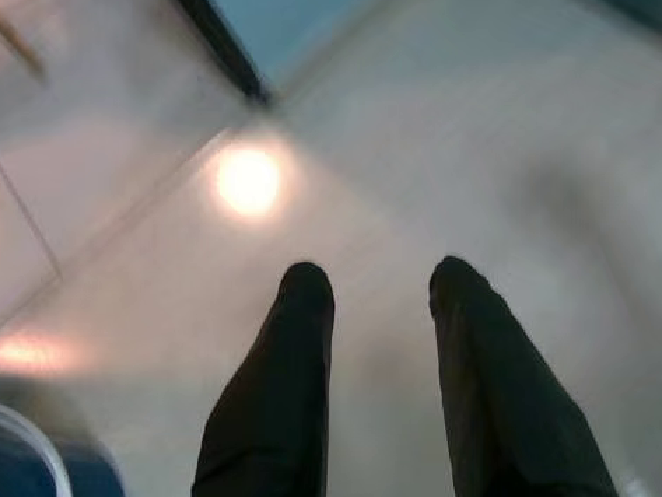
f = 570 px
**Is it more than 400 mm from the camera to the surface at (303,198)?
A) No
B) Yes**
B

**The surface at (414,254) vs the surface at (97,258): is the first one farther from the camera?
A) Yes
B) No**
B

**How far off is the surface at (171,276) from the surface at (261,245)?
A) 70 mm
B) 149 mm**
B

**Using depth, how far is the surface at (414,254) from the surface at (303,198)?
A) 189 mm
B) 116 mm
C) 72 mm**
A

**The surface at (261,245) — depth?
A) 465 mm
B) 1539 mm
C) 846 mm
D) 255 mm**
C

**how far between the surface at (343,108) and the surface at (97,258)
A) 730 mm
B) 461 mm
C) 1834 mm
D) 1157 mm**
B

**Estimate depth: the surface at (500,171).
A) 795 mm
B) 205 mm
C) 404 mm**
A

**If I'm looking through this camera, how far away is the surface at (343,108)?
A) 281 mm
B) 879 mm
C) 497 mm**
B

